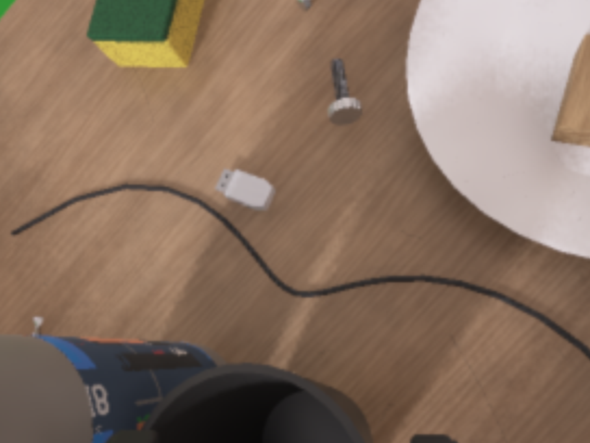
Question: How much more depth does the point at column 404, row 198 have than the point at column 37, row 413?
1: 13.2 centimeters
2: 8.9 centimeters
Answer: 1

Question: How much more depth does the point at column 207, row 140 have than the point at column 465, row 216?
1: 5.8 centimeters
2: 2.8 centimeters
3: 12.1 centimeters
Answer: 1

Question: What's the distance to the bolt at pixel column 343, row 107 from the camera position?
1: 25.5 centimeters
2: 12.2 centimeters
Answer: 1

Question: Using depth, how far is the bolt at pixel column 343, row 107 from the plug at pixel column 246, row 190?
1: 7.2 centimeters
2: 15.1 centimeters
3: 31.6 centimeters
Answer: 1

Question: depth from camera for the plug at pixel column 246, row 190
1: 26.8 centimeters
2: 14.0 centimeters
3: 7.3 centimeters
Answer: 1

